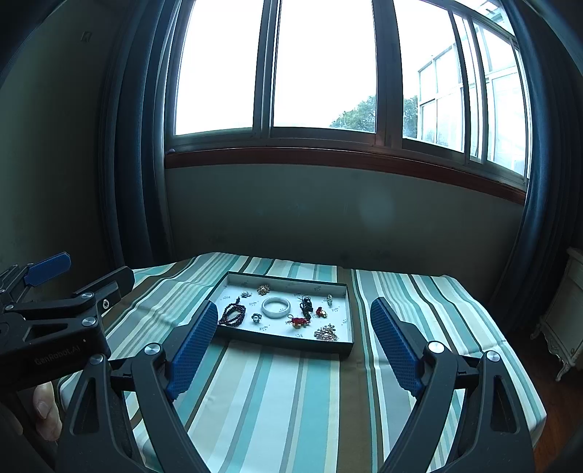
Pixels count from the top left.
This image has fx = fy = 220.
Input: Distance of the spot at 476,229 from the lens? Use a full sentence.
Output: The spot at 476,229 is at a depth of 84.1cm.
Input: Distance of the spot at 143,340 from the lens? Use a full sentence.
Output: The spot at 143,340 is at a depth of 36.6cm.
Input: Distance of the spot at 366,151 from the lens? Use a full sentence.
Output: The spot at 366,151 is at a depth of 85.4cm.
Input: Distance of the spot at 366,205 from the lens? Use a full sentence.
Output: The spot at 366,205 is at a depth of 89.2cm.
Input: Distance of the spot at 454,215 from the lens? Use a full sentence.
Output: The spot at 454,215 is at a depth of 84.1cm.
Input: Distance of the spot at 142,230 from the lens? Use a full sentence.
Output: The spot at 142,230 is at a depth of 83.1cm.
